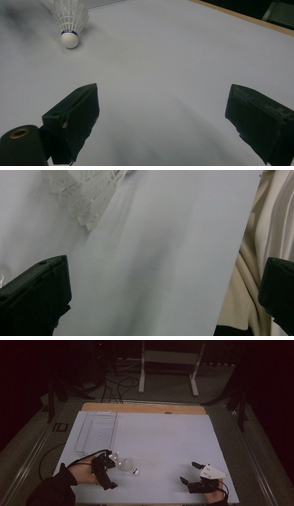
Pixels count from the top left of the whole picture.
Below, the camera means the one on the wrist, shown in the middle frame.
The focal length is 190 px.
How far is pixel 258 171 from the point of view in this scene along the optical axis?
19.0 centimetres

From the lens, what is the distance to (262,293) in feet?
0.281

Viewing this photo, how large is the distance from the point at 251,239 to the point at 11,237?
25.5 cm

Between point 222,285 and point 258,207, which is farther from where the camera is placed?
point 258,207

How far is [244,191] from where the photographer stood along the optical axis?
0.188 metres

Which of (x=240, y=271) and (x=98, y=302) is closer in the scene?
(x=98, y=302)

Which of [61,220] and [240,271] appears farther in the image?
[240,271]

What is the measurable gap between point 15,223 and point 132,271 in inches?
4.15

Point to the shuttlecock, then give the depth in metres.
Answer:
(91,180), 0.122 metres

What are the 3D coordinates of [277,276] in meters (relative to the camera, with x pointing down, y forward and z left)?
(0.009, 0.077, -0.053)

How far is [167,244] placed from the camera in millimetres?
176

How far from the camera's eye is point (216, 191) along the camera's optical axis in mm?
184

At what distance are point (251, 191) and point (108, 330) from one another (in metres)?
0.188

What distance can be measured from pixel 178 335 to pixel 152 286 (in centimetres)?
5.2

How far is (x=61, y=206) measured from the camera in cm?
16.4

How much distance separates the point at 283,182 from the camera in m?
0.234

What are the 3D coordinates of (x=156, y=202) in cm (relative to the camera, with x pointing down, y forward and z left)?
(-4.6, 17.6, -0.9)

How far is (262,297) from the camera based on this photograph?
0.086 meters
